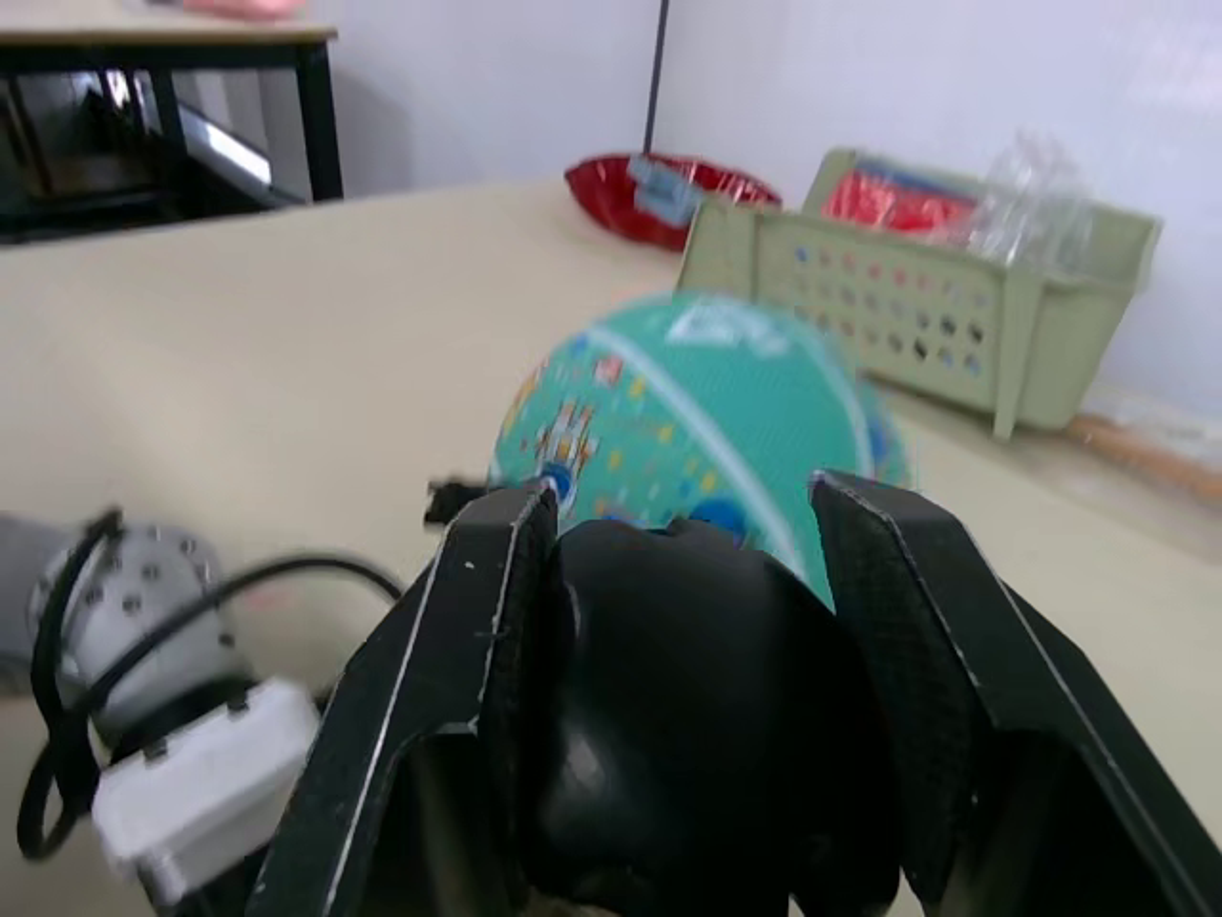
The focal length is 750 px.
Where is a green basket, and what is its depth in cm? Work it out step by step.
Pixel: (978, 333)
Opposite edges: (692, 227), (1109, 336)
Apparent size = √((1109 - 692)² + (336 - 227)²) = 431 px
Physical size ≈ 28.9 cm
Distance = focal length · physical size / apparent size = 750 · 28.9 / 431 = 50.3 cm
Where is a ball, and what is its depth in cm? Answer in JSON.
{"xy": [697, 405], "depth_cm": 24.2}
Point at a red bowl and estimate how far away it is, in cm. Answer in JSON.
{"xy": [600, 182], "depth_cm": 80.1}
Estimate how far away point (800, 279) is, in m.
0.533
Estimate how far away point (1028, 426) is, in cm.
51.4
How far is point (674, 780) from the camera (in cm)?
6.4
